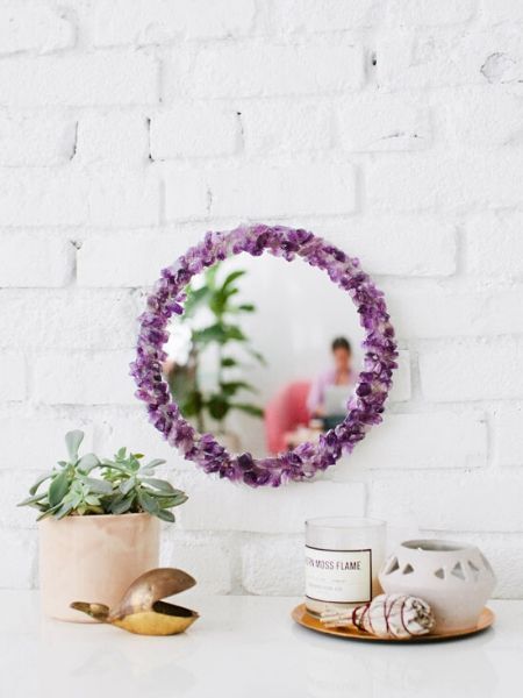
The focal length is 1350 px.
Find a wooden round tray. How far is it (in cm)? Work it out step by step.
Location: (359, 634)
Opposite edges: (292, 615), (487, 627)
Apparent size = √((487 − 292)² + (627 − 615)²) = 195 px
Physical size ≈ 19.5 cm
Distance = focal length × physical size ÷ apparent size = 1350 × 19.5 ÷ 195 = 135.0 cm
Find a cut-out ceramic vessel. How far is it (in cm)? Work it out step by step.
Location: (442, 579)
Opposite edges: (388, 557), (487, 598)
Apparent size = √((487 − 388)² + (598 − 557)²) = 107 px
Physical size ≈ 10.3 cm
Distance = focal length × physical size ÷ apparent size = 1350 × 10.3 ÷ 107 = 130.0 cm
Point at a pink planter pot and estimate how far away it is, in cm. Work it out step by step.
Location: (93, 560)
Opposite edges: (41, 588), (158, 525)
Apparent size = √((158 − 41)² + (588 − 525)²) = 133 px
Physical size ≈ 13.7 cm
Distance = focal length × physical size ÷ apparent size = 1350 × 13.7 ÷ 133 = 139.1 cm
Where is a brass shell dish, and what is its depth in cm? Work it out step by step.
Location: (148, 605)
Opposite edges: (71, 607), (195, 583)
Apparent size = √((195 − 71)² + (607 − 583)²) = 126 px
Physical size ≈ 12.4 cm
Distance = focal length × physical size ÷ apparent size = 1350 × 12.4 ÷ 126 = 132.9 cm
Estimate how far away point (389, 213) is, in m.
1.517
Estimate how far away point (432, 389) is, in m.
1.500
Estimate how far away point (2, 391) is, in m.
1.560
